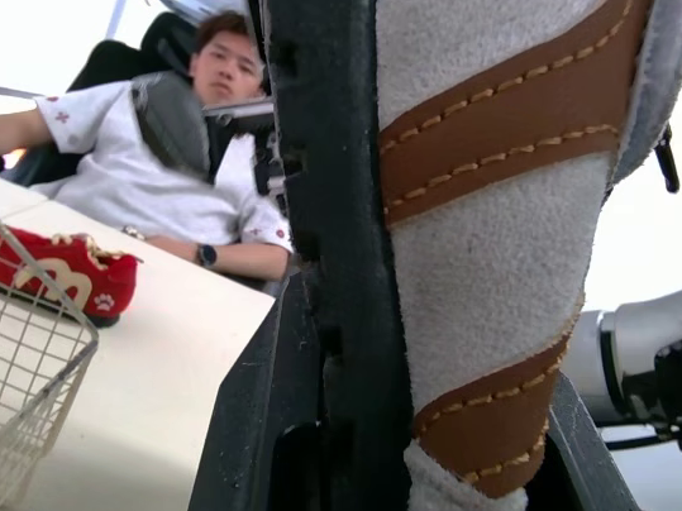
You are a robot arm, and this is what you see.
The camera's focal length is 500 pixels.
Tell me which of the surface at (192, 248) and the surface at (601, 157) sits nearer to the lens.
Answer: The closer one is the surface at (601, 157).
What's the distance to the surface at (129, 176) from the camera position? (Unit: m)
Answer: Its depth is about 0.961 metres.
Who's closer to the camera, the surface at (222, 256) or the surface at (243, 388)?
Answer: The surface at (243, 388), by the look of it.
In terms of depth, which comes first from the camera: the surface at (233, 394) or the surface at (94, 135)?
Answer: The surface at (233, 394), by the look of it.
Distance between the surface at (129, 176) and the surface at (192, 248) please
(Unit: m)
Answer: Close to 0.198 metres.
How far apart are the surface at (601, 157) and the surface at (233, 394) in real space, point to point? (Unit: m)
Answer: Best guess: 0.052 metres.
